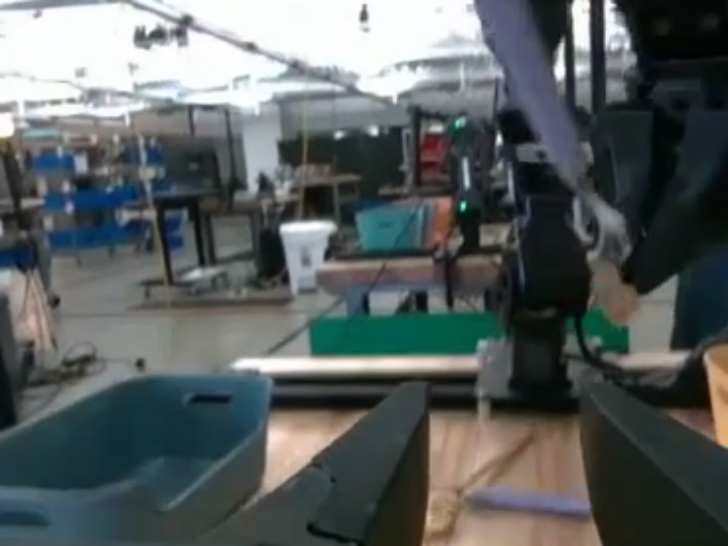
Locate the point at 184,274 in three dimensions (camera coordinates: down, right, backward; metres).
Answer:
(0.025, -1.533, -5.825)

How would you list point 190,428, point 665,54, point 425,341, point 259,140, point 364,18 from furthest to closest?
point 259,140 → point 364,18 → point 425,341 → point 190,428 → point 665,54

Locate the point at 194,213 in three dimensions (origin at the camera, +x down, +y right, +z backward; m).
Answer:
(-0.499, -1.424, -5.745)

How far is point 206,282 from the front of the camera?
5.70 metres

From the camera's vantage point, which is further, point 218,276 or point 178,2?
point 218,276

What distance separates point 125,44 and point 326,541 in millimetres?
5792

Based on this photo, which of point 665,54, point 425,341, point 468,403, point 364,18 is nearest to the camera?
point 665,54

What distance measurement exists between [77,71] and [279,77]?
1506 millimetres

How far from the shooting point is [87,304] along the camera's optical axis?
5625 mm

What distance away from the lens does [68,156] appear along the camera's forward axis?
545.6 cm

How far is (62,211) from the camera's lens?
5.61m

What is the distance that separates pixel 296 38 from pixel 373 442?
5.39m

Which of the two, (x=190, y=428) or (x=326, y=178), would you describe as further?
(x=326, y=178)

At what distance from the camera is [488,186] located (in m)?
1.85

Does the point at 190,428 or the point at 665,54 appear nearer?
the point at 665,54

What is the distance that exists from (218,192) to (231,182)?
141mm

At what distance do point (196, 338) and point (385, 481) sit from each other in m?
4.54

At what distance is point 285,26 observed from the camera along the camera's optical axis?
510.7cm

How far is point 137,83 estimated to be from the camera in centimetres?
535.6

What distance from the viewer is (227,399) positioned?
21.58 inches

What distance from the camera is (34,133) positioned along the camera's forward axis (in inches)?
212.21

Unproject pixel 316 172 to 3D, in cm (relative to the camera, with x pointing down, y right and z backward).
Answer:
(-82.6, -36.9, -543.3)

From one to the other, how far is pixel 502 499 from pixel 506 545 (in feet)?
0.16
